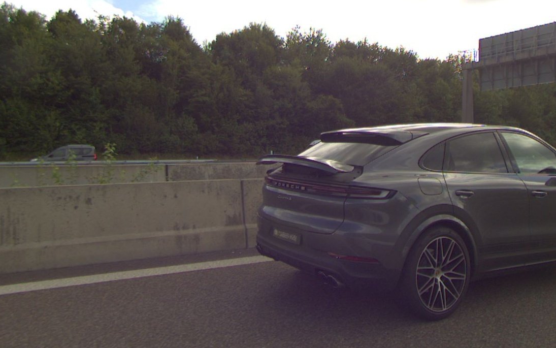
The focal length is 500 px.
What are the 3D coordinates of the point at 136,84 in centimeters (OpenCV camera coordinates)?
(-1426, -873, 5001)

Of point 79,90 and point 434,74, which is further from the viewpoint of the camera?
point 434,74

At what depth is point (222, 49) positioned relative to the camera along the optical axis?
62503 millimetres

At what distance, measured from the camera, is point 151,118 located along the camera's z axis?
48.8 meters

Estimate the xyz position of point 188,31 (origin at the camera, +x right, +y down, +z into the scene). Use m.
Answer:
(-11.45, -17.38, 62.65)

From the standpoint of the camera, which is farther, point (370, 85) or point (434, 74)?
point (434, 74)

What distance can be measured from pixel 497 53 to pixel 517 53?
5.06ft

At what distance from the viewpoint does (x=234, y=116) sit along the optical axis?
56505mm

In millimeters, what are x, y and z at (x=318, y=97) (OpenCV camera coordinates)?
(4890, -8925, 59727)

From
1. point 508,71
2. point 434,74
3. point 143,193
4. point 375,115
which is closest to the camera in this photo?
point 143,193

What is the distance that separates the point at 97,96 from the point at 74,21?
52.0ft

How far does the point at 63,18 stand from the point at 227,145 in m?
24.8

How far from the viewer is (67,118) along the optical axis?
4690cm

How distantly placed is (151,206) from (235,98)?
2089 inches

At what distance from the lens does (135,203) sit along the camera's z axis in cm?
309

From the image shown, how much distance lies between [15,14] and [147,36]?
13.5 m

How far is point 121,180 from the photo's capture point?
9392mm

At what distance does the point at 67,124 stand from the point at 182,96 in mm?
14107

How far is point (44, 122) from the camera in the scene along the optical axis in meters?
45.2

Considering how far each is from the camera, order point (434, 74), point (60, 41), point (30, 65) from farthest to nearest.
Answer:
1. point (434, 74)
2. point (60, 41)
3. point (30, 65)

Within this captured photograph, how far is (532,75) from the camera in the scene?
3517 cm

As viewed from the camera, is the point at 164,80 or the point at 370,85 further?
the point at 370,85

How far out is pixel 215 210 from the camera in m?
3.30
